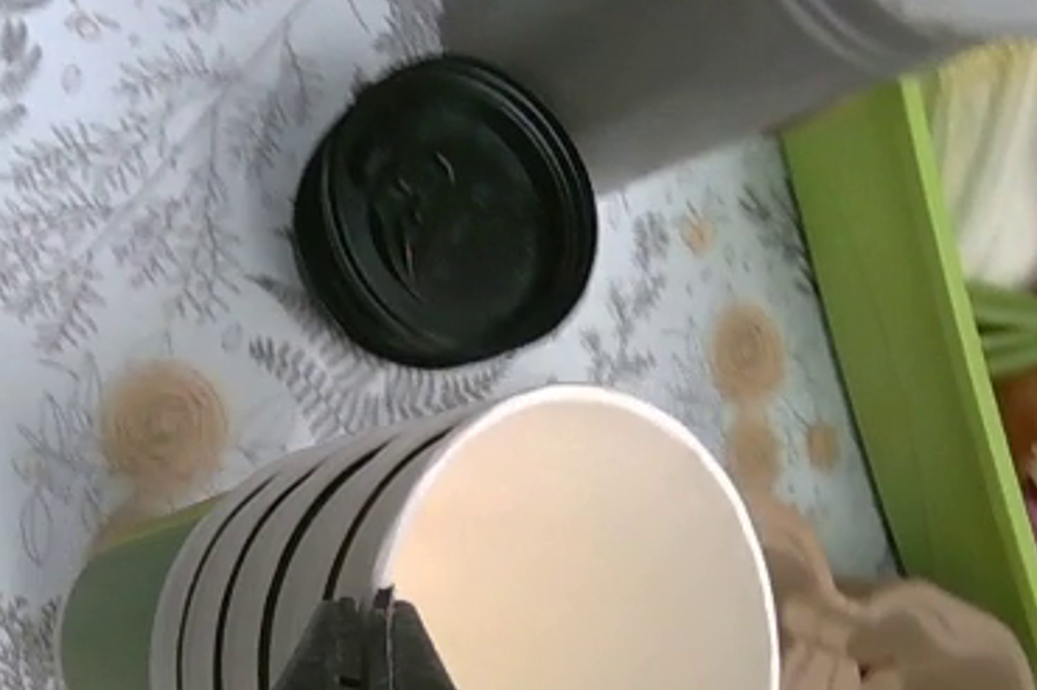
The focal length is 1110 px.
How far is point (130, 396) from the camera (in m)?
0.334
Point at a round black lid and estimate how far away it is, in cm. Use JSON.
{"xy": [444, 225], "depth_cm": 33.7}
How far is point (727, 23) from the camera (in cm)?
28.6
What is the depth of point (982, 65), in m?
0.395
